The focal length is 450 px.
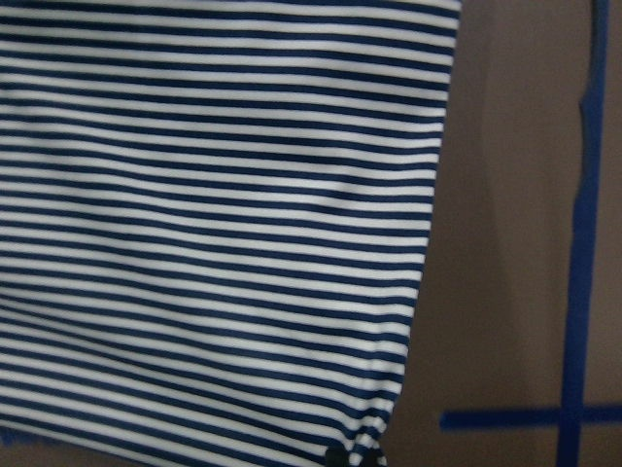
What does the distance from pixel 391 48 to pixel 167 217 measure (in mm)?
124

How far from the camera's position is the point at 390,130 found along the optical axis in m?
0.20

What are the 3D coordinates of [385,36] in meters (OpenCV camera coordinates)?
(0.032, -0.086, 0.197)

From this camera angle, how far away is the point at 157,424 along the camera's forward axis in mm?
189

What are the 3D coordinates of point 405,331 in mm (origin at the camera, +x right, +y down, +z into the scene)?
(39, 41, 187)

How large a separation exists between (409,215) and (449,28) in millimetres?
83

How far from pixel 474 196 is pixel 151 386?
166 mm

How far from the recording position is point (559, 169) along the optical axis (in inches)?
7.99

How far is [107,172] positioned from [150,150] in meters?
0.02

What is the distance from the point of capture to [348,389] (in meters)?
0.18

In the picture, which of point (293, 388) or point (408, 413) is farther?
point (408, 413)

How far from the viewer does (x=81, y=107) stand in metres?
0.20

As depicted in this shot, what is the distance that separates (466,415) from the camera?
8.47 inches

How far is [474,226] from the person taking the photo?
206 mm

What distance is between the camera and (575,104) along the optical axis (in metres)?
0.20

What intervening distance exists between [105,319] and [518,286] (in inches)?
7.40

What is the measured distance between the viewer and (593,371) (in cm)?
21.2

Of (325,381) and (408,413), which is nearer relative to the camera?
(325,381)

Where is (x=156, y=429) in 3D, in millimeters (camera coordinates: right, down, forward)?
(-65, 83, 188)

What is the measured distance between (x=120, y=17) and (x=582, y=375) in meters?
0.27
